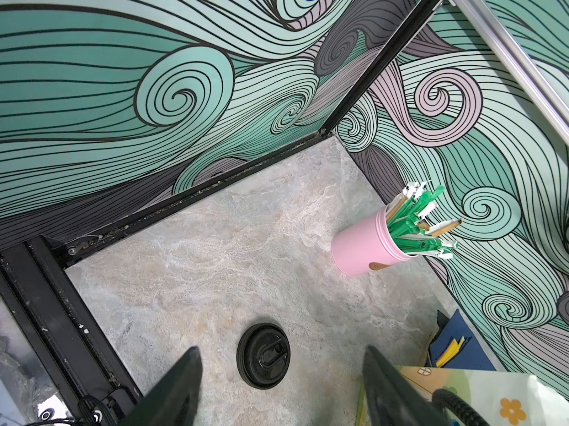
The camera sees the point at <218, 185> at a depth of 50 centimeters.
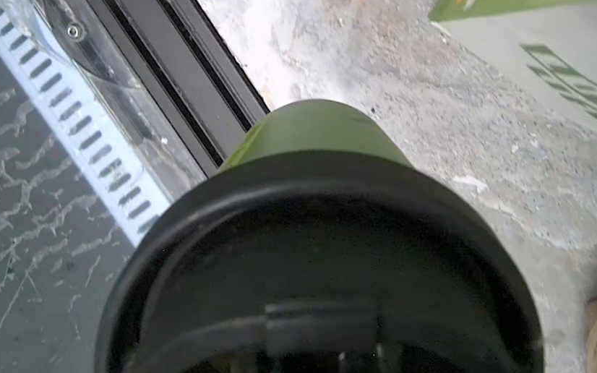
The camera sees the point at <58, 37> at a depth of 32 centimeters.
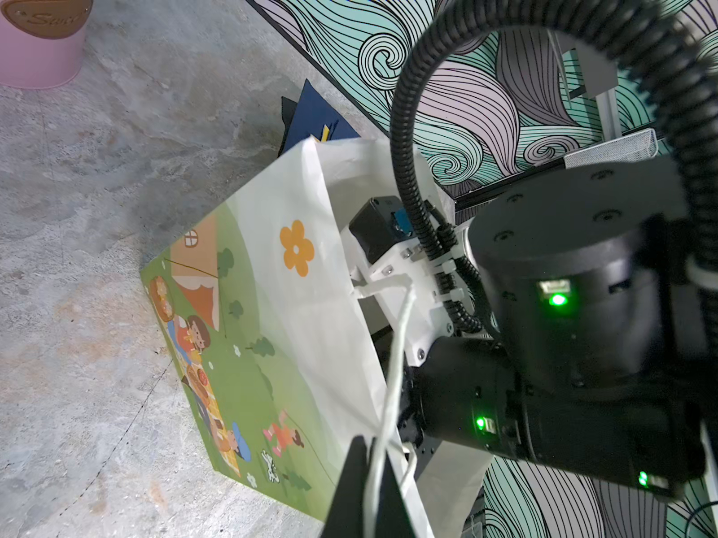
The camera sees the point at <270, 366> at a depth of 18 centimeters.
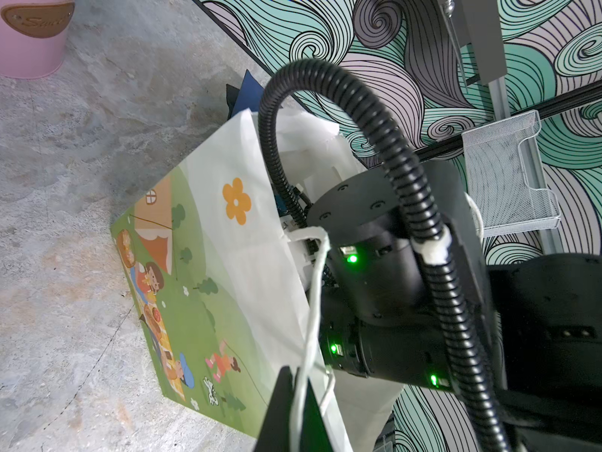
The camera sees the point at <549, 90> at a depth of 66 centimeters.
